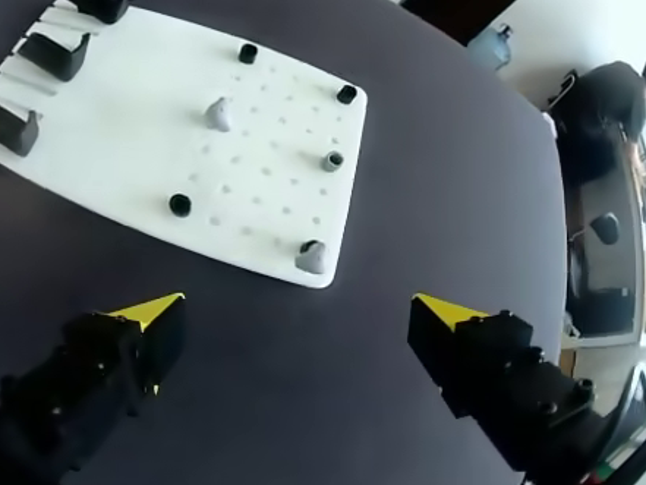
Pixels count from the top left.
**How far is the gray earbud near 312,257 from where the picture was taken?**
17.4 centimetres

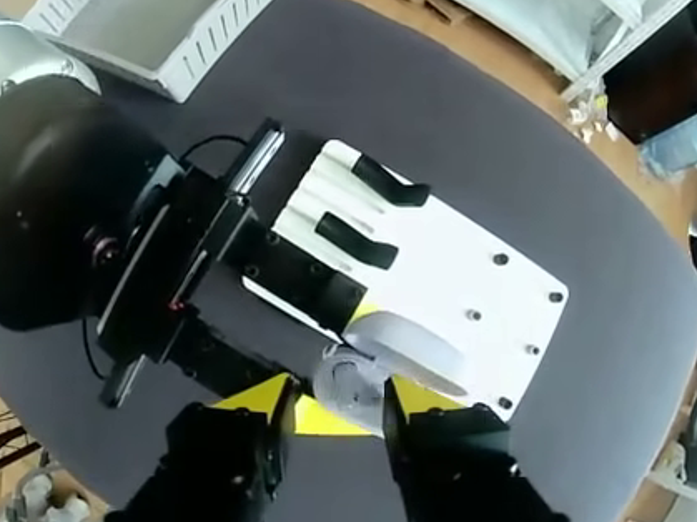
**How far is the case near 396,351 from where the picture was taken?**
10.4 centimetres

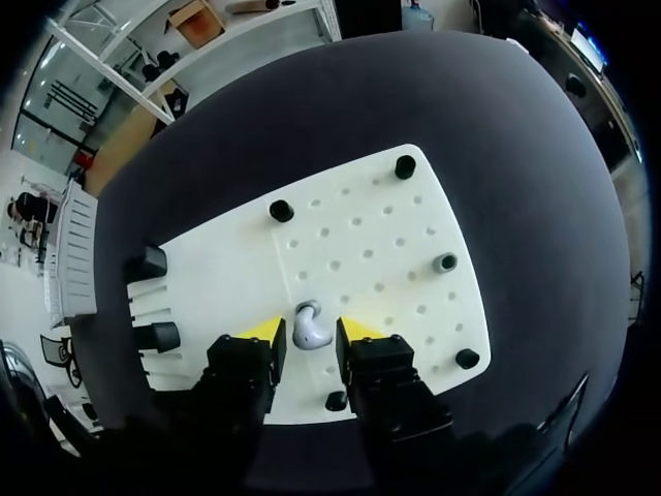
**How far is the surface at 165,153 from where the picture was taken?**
20.0 centimetres

